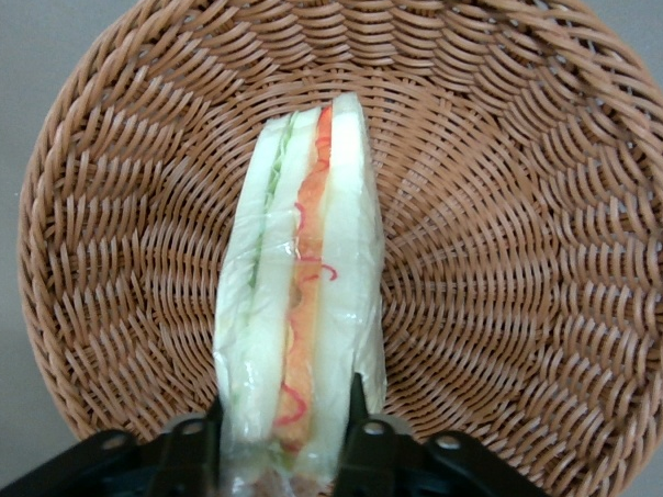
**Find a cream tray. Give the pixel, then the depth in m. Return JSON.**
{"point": null, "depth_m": null}

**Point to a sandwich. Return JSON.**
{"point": [300, 286]}

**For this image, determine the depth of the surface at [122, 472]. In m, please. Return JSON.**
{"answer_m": 0.103}

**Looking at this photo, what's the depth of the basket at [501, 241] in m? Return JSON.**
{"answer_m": 0.206}

